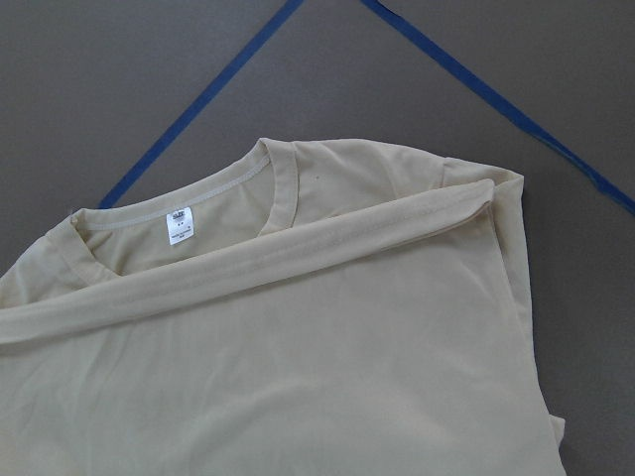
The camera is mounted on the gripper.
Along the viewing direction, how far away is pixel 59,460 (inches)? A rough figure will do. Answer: I'd estimate 13 inches.
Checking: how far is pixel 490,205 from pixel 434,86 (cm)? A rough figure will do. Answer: The distance is about 9 centimeters.
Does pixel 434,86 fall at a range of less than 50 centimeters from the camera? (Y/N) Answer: Y
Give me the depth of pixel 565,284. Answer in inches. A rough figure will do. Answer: 12 inches from the camera.
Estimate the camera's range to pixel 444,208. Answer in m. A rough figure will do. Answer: Somewhere near 0.31 meters.
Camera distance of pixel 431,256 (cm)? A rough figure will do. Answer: Its depth is about 32 centimeters.
